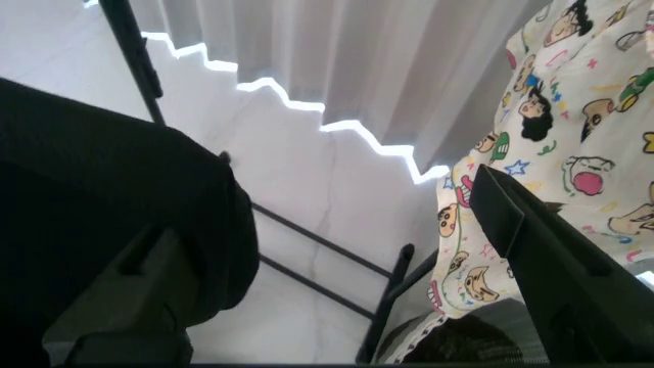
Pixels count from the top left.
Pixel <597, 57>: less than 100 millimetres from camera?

no

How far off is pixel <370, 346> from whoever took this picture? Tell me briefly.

Estimated at 959 millimetres.

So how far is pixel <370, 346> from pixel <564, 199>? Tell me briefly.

~798 millimetres

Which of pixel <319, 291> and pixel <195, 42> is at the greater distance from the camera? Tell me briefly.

Pixel <195, 42> is the more distant one.

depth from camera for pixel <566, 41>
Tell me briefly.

That's 377 millimetres.

